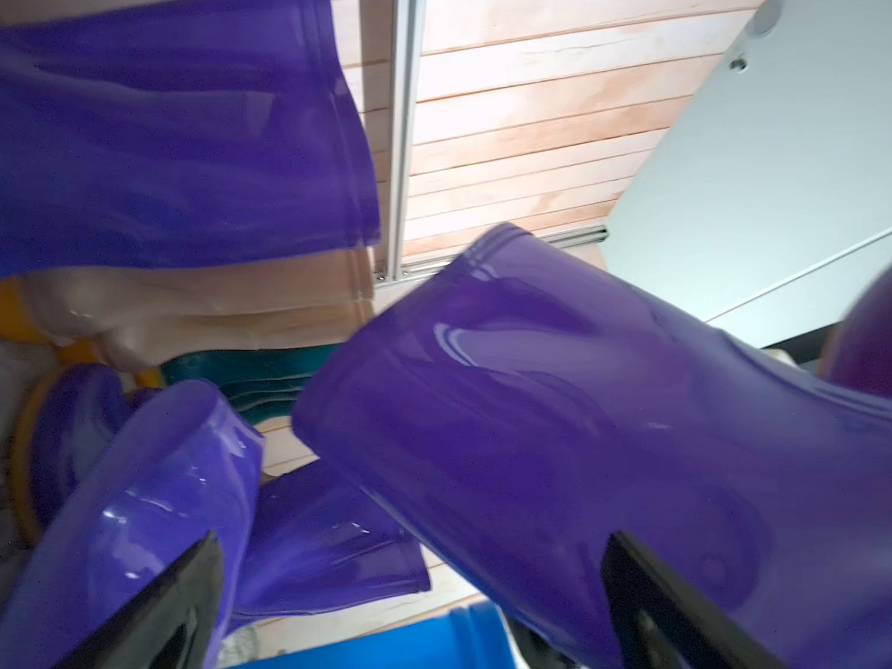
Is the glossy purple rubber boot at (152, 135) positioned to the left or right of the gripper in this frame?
Left.
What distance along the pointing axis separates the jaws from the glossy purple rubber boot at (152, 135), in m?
0.139 meters.
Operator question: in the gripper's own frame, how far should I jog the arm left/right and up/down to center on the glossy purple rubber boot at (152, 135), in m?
0.122 meters left, then 0.080 meters up.
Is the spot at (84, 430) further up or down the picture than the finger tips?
Up.
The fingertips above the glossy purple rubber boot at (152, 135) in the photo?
No.
